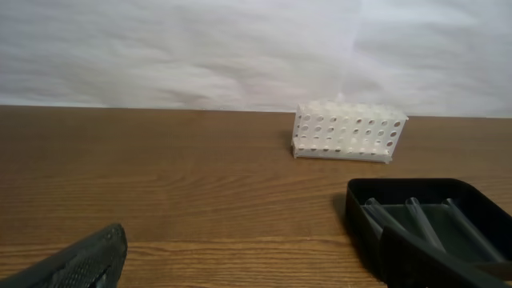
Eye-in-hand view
- the test tube at pixel (413, 206) along-axis distance ahead of gripper: 23 cm
- fingertip-to-test tube at pixel (413, 206) lateral offset: right 22 cm
